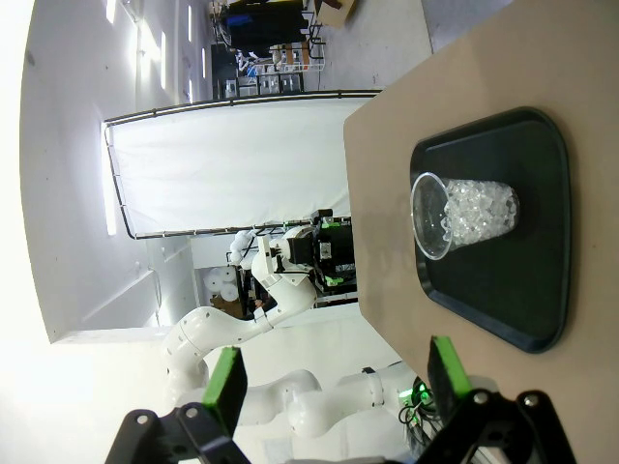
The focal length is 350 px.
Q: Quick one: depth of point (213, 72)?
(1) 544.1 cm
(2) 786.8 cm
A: (1)
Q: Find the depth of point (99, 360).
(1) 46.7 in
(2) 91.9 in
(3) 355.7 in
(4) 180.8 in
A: (1)
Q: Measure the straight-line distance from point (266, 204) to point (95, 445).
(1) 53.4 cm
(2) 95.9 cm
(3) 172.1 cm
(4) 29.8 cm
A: (3)
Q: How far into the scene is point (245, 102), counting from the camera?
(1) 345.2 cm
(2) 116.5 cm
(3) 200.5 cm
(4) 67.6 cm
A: (3)
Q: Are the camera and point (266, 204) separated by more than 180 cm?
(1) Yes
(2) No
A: (1)
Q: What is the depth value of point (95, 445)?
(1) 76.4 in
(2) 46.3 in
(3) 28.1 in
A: (2)
